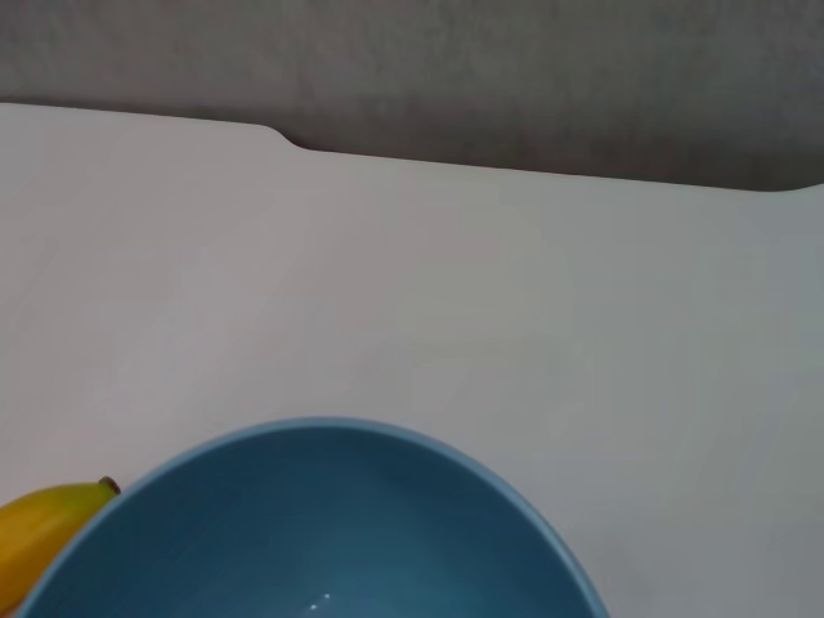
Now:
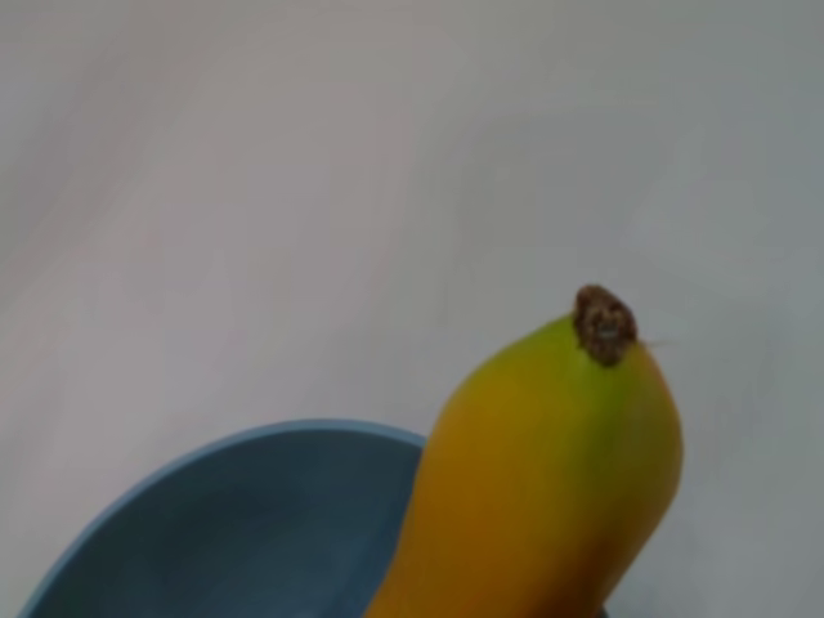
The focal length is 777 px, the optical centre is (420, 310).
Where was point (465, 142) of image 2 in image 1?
[292, 319]
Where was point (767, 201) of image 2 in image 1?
[514, 367]
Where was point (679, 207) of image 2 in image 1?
[450, 371]
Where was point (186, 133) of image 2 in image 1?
[56, 310]
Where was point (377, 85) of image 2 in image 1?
[227, 274]
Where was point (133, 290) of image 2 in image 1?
out of view
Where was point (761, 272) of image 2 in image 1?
[505, 421]
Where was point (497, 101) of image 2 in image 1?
[321, 288]
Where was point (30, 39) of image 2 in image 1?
out of view
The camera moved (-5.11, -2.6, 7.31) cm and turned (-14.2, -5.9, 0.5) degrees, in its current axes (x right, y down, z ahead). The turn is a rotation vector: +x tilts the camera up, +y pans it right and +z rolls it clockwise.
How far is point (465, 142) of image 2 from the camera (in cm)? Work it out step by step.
In image 1: (292, 319)
Lens distortion: small
Corrected for the turn = (292, 319) rotated by (14.2, 5.9, -0.5) degrees = (370, 125)
Parallax in x = 370 - 465 = -95 px
Pixels from centre = 370 - 420 = -50 px
Depth = (focal length * move right - pixels from centre * move ahead) / parallax = (777 * (-5.11) - (-50) * 7.31) / (-95) = (-3970.47 - (-365.5)) / (-95) = -3604.97 / (-95) = 37.9 cm
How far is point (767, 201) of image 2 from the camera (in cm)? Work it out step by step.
In image 1: (514, 367)
Lens distortion: small
Corrected for the turn = (514, 367) rotated by (14.2, 5.9, -0.5) degrees = (598, 171)
Parallax in x = 598 - 767 = -169 px
Pixels from centre = 598 - 420 = 178 px
Depth = (focal length * move right - pixels from centre * move ahead) / parallax = (777 * (-5.11) - 178 * 7.31) / (-169) = (-3970.47 - 1301.18) / (-169) = -5271.65 / (-169) = 31.2 cm
